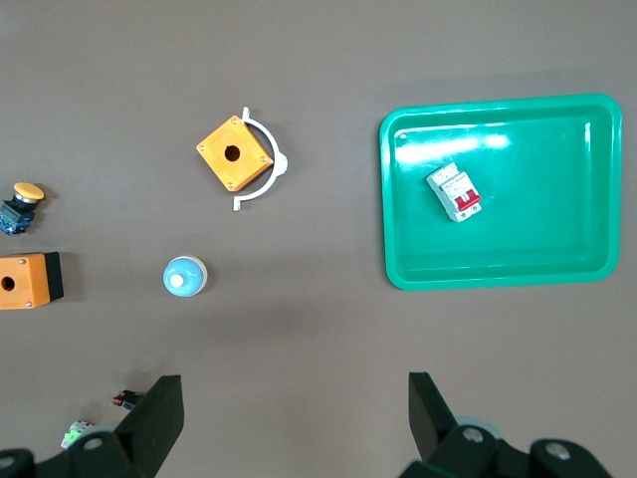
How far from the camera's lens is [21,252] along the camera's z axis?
621 millimetres

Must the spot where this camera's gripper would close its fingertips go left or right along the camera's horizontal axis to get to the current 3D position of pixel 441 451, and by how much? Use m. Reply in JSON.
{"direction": "right", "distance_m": 0.042}

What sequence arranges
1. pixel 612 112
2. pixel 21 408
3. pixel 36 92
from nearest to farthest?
pixel 612 112, pixel 36 92, pixel 21 408

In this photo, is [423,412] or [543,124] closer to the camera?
[423,412]

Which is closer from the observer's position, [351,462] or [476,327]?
[476,327]

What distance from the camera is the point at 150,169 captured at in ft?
1.949

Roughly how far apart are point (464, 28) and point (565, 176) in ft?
0.856

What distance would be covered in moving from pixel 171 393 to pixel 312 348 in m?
0.490

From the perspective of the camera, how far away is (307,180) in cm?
58.3

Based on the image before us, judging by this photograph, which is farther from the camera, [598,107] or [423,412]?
[598,107]

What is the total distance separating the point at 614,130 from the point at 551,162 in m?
0.084

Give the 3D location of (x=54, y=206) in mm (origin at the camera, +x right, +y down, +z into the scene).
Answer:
(-426, -54, 609)

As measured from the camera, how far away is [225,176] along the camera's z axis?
0.526 m

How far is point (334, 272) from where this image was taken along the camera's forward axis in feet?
1.960

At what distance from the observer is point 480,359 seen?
0.601 metres

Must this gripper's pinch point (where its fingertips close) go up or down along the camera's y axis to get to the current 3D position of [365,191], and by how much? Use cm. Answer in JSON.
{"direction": "up", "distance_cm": 13.3}

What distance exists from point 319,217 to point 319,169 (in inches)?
2.83

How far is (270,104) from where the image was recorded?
0.573 m

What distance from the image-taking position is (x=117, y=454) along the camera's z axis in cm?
9.8

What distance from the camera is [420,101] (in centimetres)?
56.1

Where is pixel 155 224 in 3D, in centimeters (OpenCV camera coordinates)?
(-26.0, -2.5, 60.4)

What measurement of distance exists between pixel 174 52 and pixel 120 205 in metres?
0.248

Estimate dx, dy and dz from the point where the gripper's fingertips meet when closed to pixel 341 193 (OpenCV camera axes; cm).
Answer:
(4.2, -13.1, 41.9)

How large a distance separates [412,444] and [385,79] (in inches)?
22.62

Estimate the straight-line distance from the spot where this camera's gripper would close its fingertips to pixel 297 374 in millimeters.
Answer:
484

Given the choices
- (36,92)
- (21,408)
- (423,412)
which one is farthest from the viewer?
(21,408)

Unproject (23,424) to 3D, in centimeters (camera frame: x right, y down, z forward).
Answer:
(-51.1, 31.6, 65.7)
